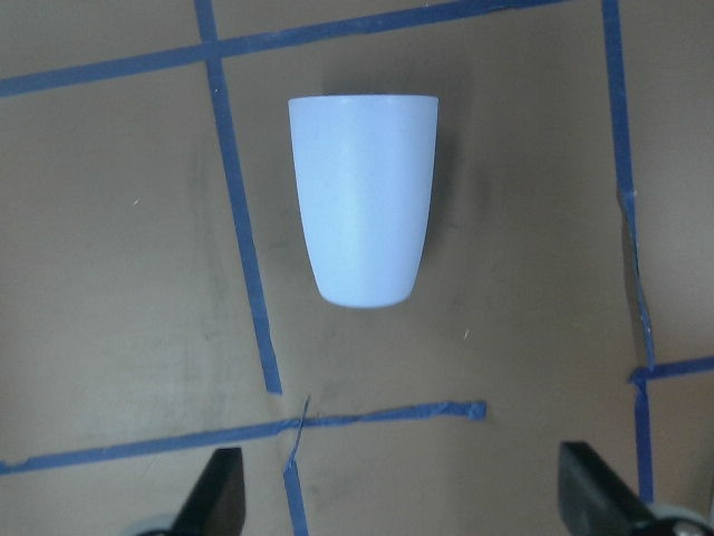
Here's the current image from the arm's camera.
The estimated depth of the surface at <147, 307> from the camera is thirty-three centimetres.
In this image, the depth of the surface at <191, 98> is roughly thirty-one centimetres.
The distance from the camera to the surface at <682, 369> is thirty-four centimetres.
The z-distance from the camera to the surface at <662, 494> is thirty-five centimetres.
The surface at <261, 58> is at a depth of thirty centimetres.
The surface at <466, 332> sits thirty-three centimetres from the camera.
The surface at <682, 369> and the surface at <191, 98> sit about thirty-five centimetres from each other.
